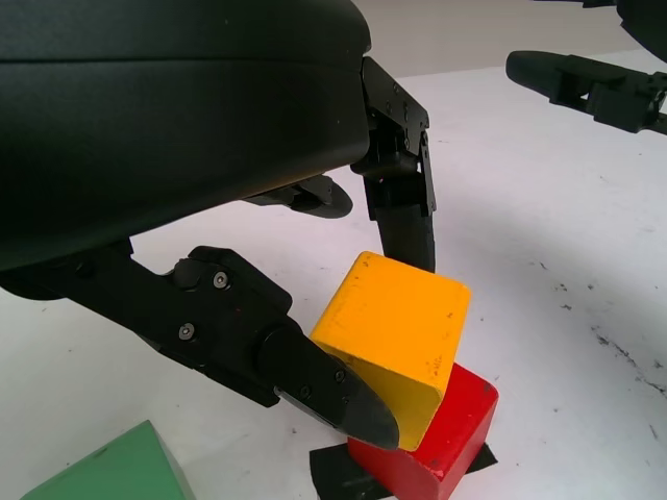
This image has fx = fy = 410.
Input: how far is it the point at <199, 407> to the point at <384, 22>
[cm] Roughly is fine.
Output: around 46 cm
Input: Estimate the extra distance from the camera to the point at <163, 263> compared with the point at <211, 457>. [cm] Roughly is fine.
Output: around 10 cm
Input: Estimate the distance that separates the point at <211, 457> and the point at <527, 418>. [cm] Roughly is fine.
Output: around 16 cm
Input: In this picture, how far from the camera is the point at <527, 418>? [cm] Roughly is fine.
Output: around 20 cm
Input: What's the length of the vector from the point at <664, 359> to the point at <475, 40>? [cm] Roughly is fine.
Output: around 43 cm
